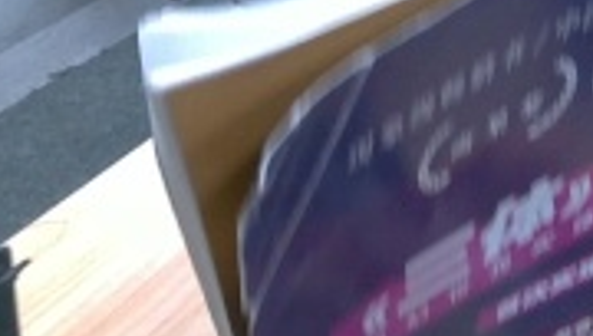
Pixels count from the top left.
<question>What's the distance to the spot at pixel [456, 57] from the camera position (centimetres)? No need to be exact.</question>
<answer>About 10 cm.</answer>
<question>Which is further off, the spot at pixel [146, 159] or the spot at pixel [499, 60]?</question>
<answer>The spot at pixel [146, 159].</answer>
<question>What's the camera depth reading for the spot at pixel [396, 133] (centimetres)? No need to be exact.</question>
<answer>About 10 cm.</answer>
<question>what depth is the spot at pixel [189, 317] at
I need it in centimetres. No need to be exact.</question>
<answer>About 40 cm.</answer>
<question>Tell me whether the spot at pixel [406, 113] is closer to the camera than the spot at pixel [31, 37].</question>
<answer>Yes.</answer>
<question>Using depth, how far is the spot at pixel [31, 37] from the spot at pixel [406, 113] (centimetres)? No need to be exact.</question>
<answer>About 179 cm.</answer>
